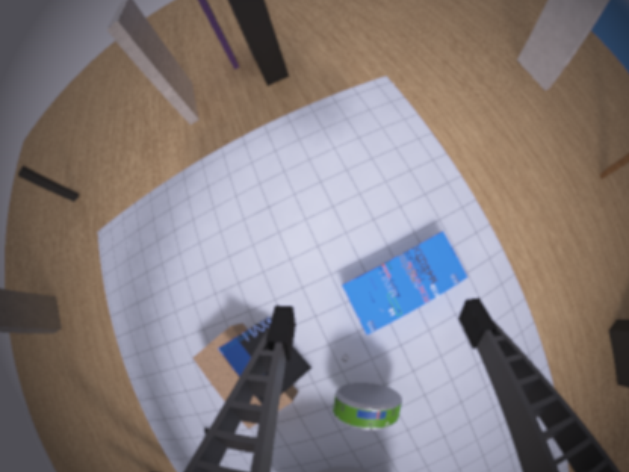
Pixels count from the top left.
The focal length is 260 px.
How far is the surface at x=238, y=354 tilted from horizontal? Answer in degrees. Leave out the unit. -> 46
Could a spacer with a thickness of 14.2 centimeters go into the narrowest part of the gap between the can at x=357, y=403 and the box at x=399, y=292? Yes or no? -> no
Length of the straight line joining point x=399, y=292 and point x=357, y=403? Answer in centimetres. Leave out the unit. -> 15.0
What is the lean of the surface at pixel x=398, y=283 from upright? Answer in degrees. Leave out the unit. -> 90
